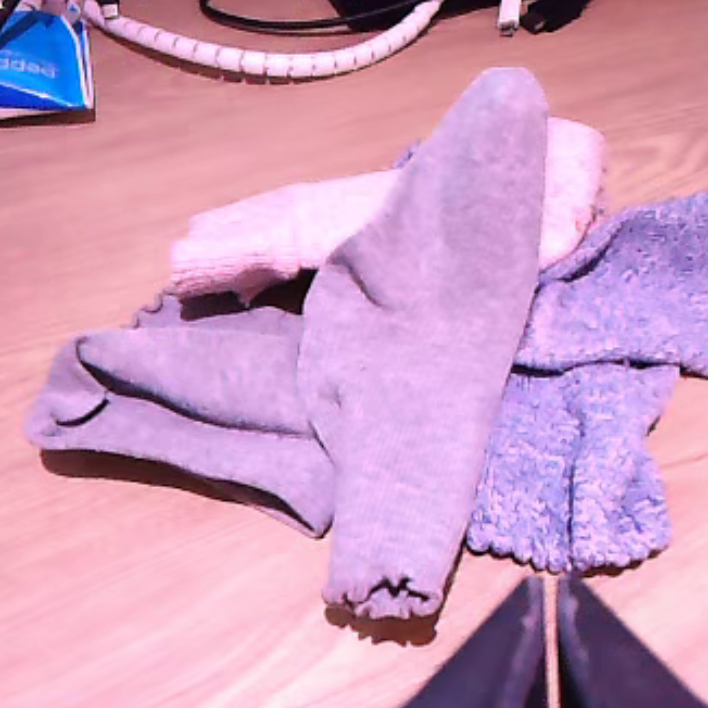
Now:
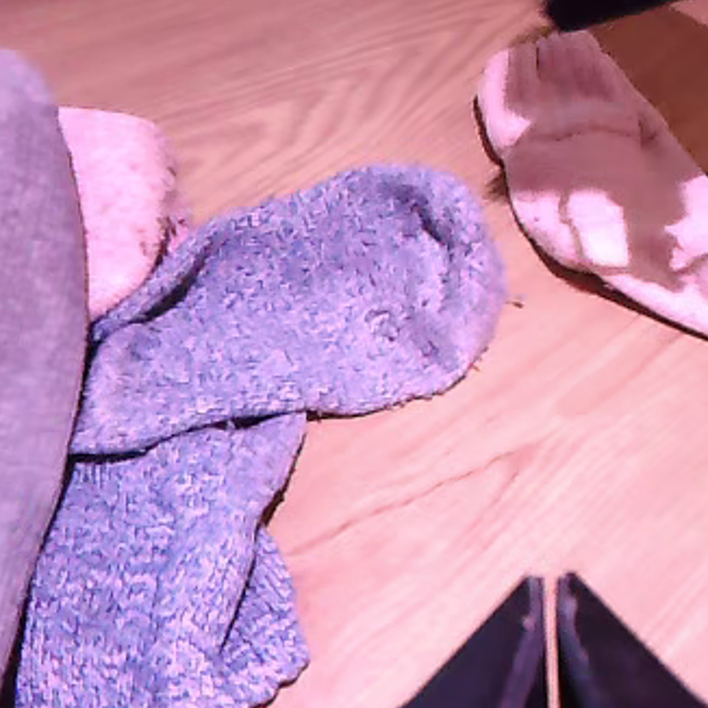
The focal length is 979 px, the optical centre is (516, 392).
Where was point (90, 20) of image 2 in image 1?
[531, 57]
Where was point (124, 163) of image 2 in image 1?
[576, 161]
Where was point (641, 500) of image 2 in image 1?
out of view
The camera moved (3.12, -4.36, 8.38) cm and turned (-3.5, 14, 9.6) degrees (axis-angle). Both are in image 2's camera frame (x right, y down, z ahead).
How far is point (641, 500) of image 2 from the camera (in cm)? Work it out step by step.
In image 1: out of view, so can't triangulate
Depth by eye ≈ 32.1 cm
